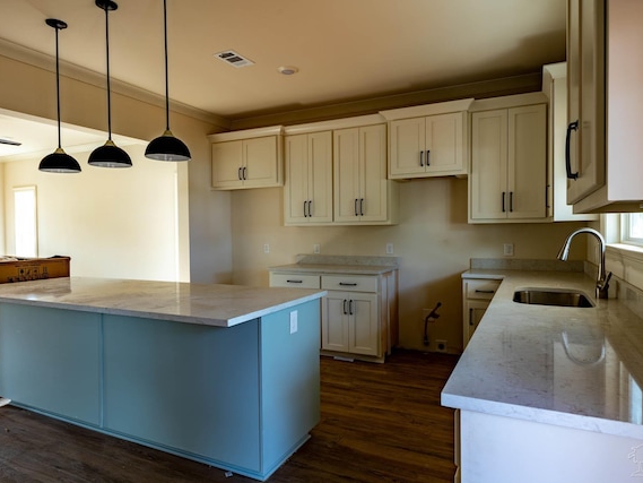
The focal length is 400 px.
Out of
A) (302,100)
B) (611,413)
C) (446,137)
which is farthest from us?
(302,100)

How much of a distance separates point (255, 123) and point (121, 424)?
12.0ft

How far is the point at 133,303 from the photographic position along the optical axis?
2205mm

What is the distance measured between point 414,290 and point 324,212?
4.11ft

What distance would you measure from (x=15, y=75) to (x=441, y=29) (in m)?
3.20

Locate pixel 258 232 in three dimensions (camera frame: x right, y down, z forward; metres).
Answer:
(-0.80, -0.11, 5.05)

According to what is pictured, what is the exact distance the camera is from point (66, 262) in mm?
3669

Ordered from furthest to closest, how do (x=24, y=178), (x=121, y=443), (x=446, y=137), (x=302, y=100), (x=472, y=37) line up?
(x=24, y=178) > (x=302, y=100) > (x=446, y=137) > (x=472, y=37) > (x=121, y=443)

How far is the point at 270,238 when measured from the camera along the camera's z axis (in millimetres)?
4976

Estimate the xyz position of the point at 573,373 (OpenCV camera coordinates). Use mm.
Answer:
(674, 353, 1049)

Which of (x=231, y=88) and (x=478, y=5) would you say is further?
(x=231, y=88)

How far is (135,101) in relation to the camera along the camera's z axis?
156 inches

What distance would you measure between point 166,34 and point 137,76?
1085mm

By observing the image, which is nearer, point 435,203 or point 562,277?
point 562,277

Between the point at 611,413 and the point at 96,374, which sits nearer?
the point at 611,413

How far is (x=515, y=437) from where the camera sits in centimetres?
90

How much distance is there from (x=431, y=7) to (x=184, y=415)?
2.83 meters

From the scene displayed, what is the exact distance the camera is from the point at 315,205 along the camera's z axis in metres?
4.30

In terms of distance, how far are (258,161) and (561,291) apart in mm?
3274

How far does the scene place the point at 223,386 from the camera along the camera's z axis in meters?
2.08

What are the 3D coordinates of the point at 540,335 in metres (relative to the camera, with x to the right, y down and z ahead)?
(0.80, 0.34, 1.43)

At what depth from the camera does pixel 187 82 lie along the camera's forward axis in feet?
12.2

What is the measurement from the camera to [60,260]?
3.63m
